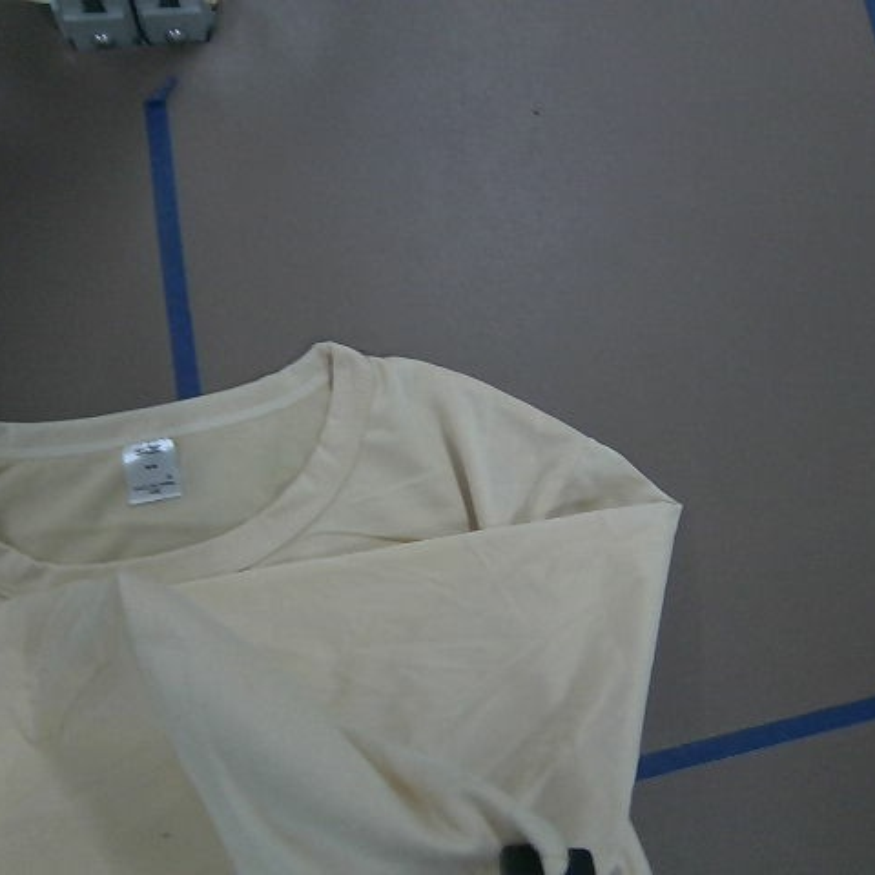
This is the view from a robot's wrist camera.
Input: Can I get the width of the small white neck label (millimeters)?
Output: 21mm
